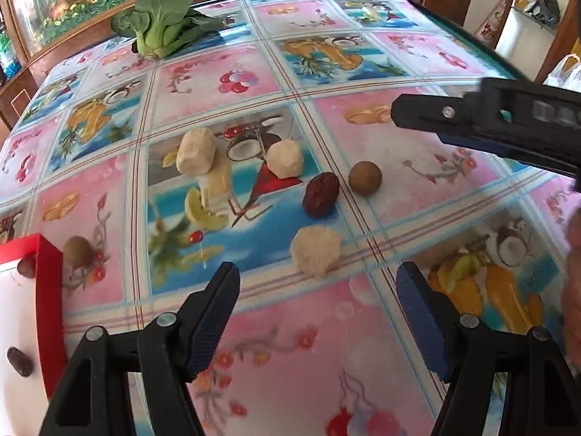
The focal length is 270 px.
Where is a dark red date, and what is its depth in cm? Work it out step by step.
Position in the image: (321, 194)
Endpoints: (305, 190), (336, 199)
Size in pixels = sqrt((336 - 305)**2 + (199 - 190)**2) = 32 px
True size ~ 1.9 cm
Distance = focal length * true size / size in pixels = 270 * 1.9 / 32 = 16.0 cm
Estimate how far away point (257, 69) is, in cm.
25.5
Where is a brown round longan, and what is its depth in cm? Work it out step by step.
Position in the image: (364, 178)
Endpoints: (357, 194), (373, 162)
Size in pixels = sqrt((373 - 357)**2 + (194 - 162)**2) = 36 px
True size ~ 2.2 cm
Distance = focal length * true size / size in pixels = 270 * 2.2 / 36 = 16.5 cm
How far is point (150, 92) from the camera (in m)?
0.237
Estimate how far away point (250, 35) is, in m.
0.310
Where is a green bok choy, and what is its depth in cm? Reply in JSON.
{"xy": [162, 24], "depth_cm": 24.8}
